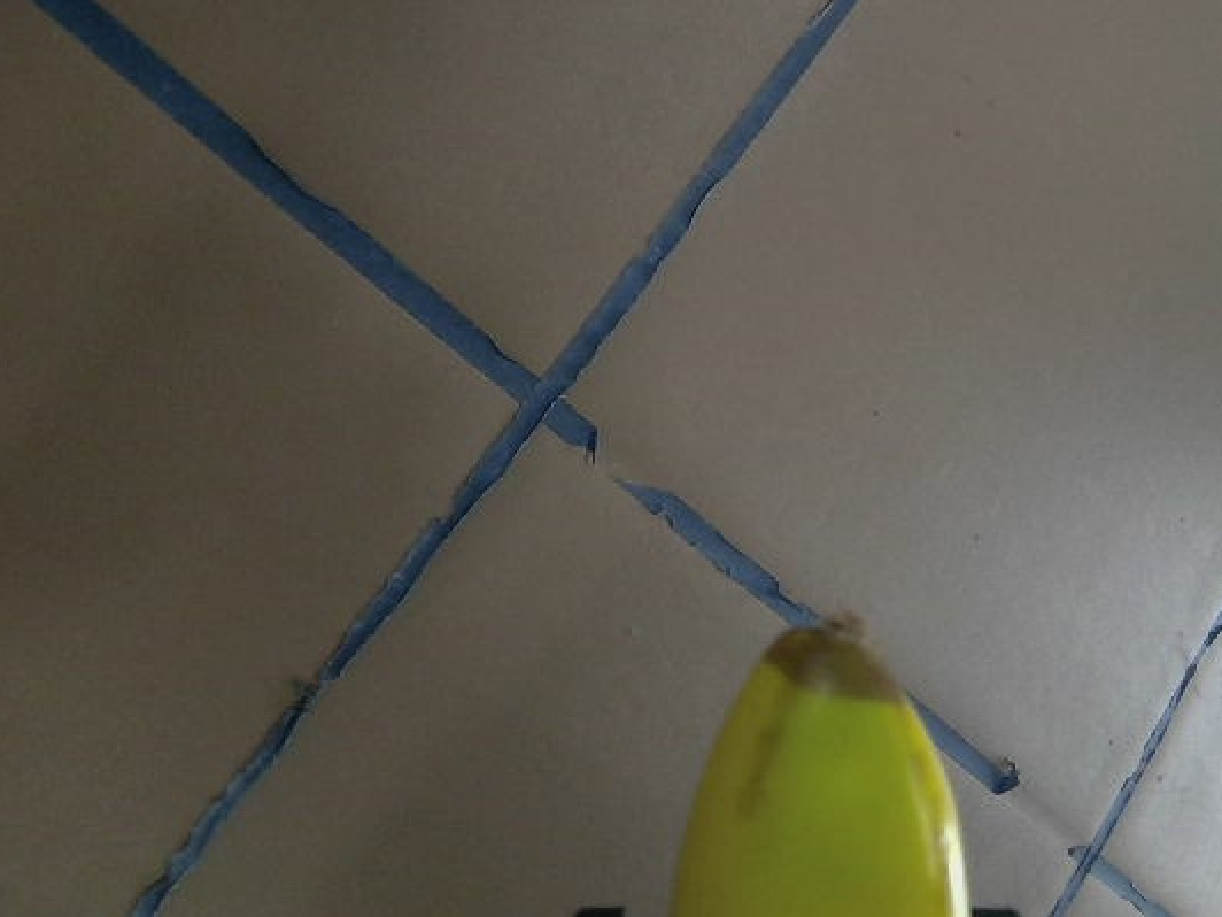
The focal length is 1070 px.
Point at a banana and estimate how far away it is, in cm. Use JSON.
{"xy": [823, 828], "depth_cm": 14.9}
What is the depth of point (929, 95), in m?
0.408
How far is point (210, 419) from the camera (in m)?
0.288
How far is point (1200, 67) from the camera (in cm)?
49.3
